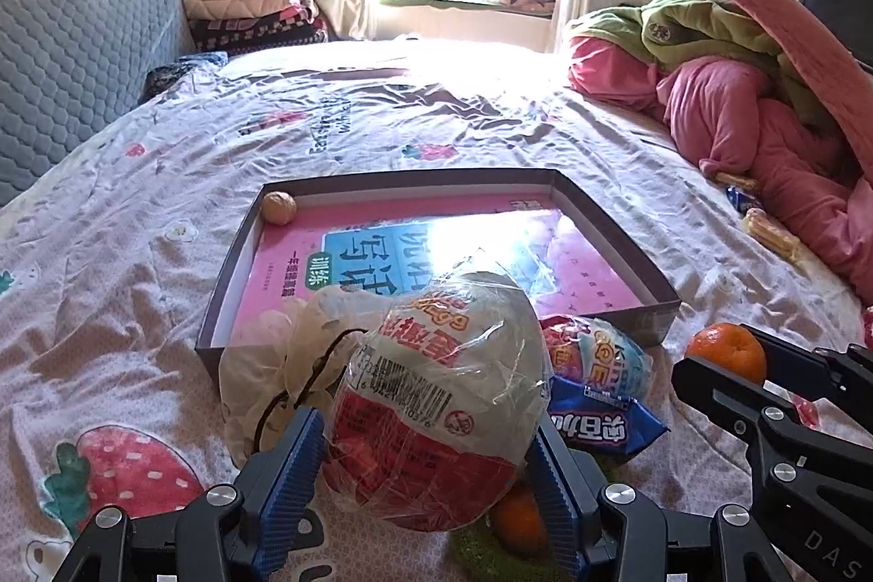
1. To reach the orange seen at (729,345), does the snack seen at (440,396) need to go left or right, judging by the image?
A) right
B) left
A
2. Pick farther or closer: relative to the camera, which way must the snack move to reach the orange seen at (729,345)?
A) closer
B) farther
B
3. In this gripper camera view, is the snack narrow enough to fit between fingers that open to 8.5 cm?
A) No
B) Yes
B
